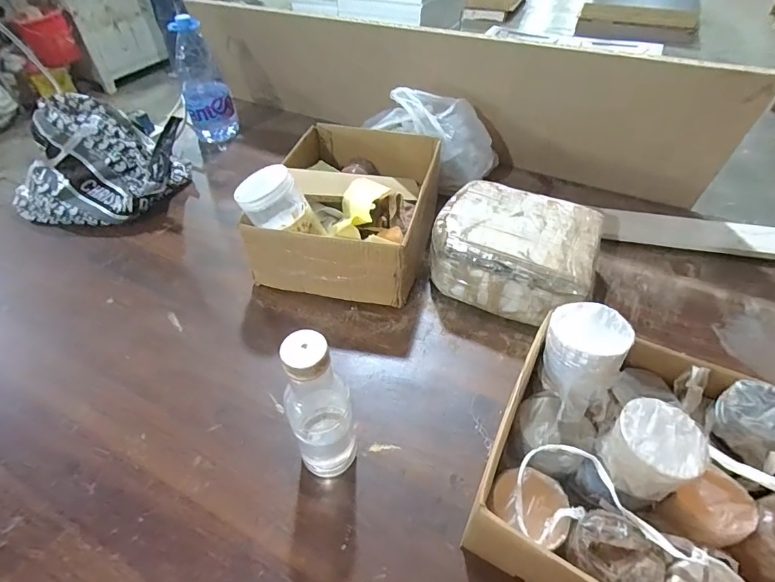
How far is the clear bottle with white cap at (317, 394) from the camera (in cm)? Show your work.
Edge pixels: (303, 328), (331, 478)
Actual span ≈ 15.4 cm
Span in the image = √((331 − 303)² + (478 − 328)²) = 153 px
Focal length ≈ 420 px
Depth = focal length × actual span ÷ span in the image = 420 × 15.4 ÷ 153 = 42.3 cm
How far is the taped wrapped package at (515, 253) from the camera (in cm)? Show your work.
Edge pixels: (431, 233), (594, 274)
Actual span ≈ 26.7 cm
Span in the image = √((594 − 431)² + (274 − 233)²) = 168 px
Depth = focal length × actual span ÷ span in the image = 420 × 26.7 ÷ 168 = 66.8 cm
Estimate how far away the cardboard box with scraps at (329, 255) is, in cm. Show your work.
Edge pixels: (239, 218), (434, 217)
Actual span ≈ 34.1 cm
Span in the image = √((434 − 239)² + (218 − 217)²) = 195 px
Depth = focal length × actual span ÷ span in the image = 420 × 34.1 ÷ 195 = 73.4 cm
